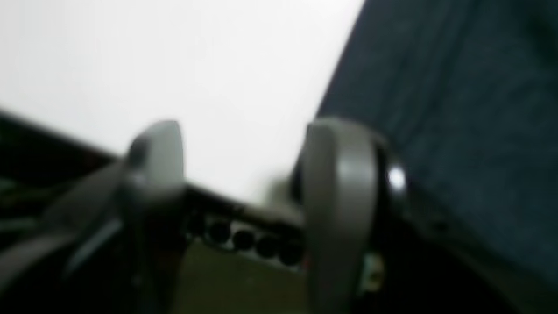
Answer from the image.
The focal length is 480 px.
Query: Report the depth value at pixel (204, 160). In metres, please.
Result: 0.138
Query: Are the camera and pixel (91, 103) separated by more than 0.088 meters?
Result: yes
Query: What's the depth to pixel (206, 129) (metres)?
Result: 0.138
Query: Depth to pixel (52, 18), please. In metres, please.
Result: 0.137
Query: What distance separates pixel (377, 11) from the camera (metres)?
Result: 0.141
